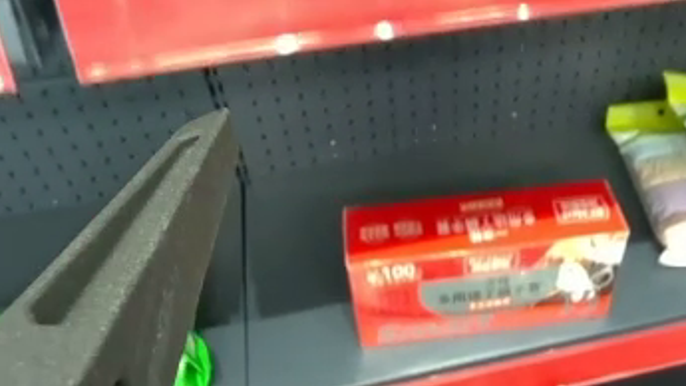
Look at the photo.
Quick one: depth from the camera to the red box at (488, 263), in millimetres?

550 millimetres.

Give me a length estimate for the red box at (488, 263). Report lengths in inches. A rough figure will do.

9 inches.

